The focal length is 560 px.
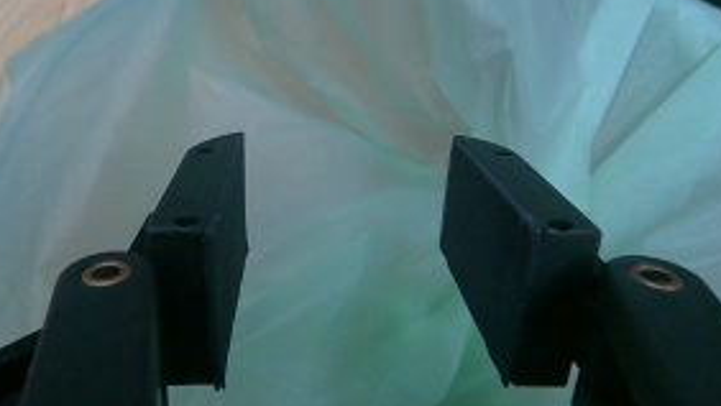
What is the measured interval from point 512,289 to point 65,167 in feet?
0.284

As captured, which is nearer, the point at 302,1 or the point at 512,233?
the point at 512,233

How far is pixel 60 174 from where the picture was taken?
10.6 cm

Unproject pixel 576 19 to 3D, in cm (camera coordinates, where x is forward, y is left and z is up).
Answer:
(12.7, -4.8, 4.1)

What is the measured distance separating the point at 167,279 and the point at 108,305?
12mm

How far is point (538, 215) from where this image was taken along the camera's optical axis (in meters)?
0.080

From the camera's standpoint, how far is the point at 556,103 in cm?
12.3

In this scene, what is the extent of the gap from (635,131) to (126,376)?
111 mm

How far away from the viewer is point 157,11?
0.121 m

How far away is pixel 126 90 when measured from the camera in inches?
4.53

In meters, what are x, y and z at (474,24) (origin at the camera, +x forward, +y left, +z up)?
(0.125, -0.025, 0.040)

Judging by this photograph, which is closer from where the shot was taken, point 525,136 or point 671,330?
point 671,330

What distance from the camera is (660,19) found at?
129mm

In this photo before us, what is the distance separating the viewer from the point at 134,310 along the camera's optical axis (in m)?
0.063

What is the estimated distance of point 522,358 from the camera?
0.276 feet

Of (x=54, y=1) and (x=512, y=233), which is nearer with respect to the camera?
(x=512, y=233)

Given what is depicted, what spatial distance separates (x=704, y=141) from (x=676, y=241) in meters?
0.023
